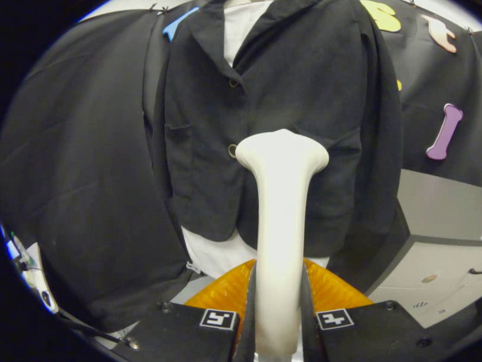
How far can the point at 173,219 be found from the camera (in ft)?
4.015

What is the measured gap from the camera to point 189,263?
1.367m

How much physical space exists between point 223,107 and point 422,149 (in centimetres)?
76.0

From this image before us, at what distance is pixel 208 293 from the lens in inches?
3.49

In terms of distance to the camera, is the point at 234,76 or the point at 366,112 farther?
the point at 234,76

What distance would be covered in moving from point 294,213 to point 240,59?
0.280 metres

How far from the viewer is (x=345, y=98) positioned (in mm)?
209

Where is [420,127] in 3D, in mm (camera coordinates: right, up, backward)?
(663, 248, -457)

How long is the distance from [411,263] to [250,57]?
447 mm

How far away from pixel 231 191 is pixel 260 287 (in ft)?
0.719

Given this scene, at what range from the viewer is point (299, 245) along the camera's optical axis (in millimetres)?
119

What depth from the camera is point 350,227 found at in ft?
0.919

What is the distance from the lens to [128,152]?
0.848 meters

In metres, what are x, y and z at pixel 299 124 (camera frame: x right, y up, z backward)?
(0.076, 0.088, -0.241)

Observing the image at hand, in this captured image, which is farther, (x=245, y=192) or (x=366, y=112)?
(x=245, y=192)

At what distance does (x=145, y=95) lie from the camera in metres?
0.824

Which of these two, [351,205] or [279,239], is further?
[351,205]
